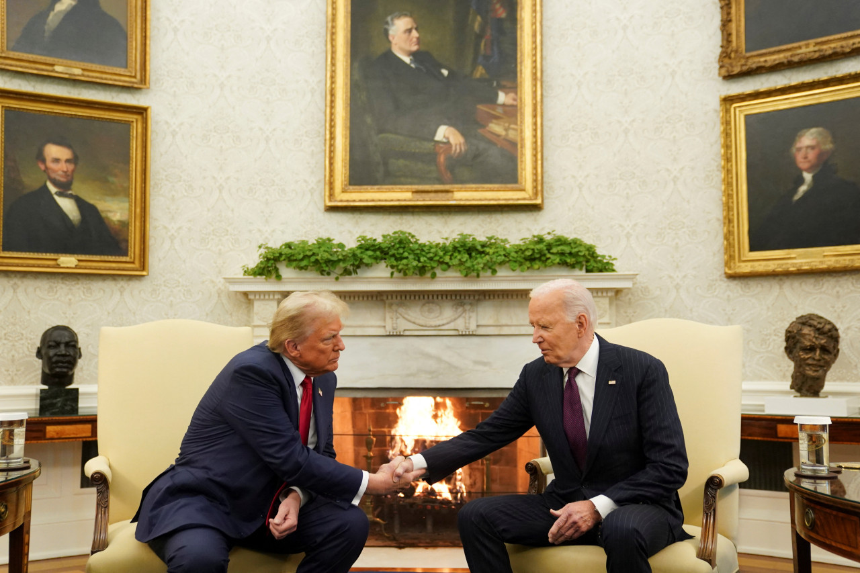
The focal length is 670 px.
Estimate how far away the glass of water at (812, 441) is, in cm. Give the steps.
Endpoints: (812, 416), (812, 474)
True size ≈ 21.9 cm
Apparent size = 474 - 416 = 58 px
Depth = focal length × true size / apparent size = 670 × 21.9 / 58 = 253.0 cm
